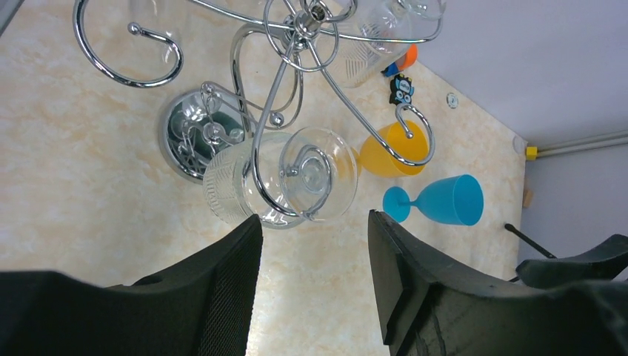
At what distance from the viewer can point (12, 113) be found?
380 millimetres

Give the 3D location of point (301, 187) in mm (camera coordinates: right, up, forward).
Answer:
(-10, -5, 182)

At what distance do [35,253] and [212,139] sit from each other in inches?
9.81

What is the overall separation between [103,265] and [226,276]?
1.361ft

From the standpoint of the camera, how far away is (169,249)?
1.457 ft

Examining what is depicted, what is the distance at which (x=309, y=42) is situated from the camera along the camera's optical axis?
0.708ft

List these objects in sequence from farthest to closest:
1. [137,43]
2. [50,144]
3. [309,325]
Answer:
[309,325] → [137,43] → [50,144]

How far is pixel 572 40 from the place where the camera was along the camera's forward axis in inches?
23.59

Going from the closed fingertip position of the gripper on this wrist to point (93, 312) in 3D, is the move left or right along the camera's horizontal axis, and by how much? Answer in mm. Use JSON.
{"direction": "left", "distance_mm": 29}

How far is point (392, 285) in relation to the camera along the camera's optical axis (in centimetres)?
9.8

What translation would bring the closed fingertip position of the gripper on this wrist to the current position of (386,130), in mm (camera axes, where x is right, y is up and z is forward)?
(100, 89, 326)

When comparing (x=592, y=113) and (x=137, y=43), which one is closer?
(x=137, y=43)

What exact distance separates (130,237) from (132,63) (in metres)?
0.244

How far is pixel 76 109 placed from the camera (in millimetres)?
411

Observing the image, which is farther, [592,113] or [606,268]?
[592,113]

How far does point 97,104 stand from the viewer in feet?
1.388

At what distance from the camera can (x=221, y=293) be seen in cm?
8.2

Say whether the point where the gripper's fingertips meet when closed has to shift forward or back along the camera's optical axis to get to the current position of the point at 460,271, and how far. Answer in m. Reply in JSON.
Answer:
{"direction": "back", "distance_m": 0.069}

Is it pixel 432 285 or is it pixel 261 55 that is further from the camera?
pixel 261 55

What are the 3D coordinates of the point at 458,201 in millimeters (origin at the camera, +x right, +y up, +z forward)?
(247, -41, 565)

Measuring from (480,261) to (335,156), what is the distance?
2.382 feet

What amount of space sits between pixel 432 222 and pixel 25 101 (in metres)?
0.715

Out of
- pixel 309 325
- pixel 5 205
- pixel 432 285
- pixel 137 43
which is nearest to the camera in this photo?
pixel 432 285

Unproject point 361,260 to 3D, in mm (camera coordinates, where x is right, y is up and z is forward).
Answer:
(78, -155, 601)

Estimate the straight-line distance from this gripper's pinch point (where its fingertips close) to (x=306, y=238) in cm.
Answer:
41.0

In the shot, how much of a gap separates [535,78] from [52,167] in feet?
2.960

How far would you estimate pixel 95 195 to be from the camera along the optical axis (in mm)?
410
